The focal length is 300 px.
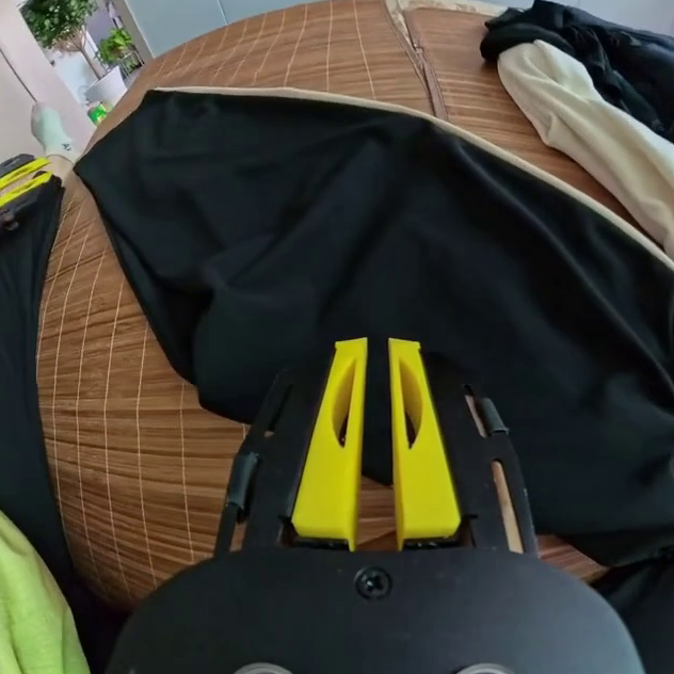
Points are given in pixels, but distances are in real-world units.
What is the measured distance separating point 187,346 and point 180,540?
0.574 feet

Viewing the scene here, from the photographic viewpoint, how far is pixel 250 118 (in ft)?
1.136

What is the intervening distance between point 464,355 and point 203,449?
22.0cm

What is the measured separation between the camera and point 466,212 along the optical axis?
8.74 inches

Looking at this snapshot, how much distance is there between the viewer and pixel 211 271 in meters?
0.271

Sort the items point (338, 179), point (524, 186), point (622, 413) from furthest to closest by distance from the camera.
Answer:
point (338, 179), point (524, 186), point (622, 413)

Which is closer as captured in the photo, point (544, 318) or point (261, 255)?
point (544, 318)

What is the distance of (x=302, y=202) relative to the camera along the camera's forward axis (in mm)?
272

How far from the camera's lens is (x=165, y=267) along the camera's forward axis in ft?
0.947

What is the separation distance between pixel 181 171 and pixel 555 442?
0.490m

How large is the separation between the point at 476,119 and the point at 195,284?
369 millimetres

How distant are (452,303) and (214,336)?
0.191 meters

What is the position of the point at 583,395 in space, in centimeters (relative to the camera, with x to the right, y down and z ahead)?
(16.7, 3.7, 15.5)

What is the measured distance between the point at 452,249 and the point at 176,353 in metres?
0.250

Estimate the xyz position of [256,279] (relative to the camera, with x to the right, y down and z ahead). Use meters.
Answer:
(-0.070, -0.049, 0.255)

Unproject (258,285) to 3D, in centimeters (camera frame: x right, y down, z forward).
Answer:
(-6.8, -4.4, 25.2)

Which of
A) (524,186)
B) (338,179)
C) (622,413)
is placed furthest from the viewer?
(338,179)

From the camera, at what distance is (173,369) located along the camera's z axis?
0.843 feet

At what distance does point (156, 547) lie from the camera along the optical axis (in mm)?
216

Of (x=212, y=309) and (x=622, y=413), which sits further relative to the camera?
(x=212, y=309)

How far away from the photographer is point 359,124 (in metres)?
0.287

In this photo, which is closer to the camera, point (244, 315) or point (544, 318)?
point (544, 318)

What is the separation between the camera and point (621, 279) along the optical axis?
0.541ft
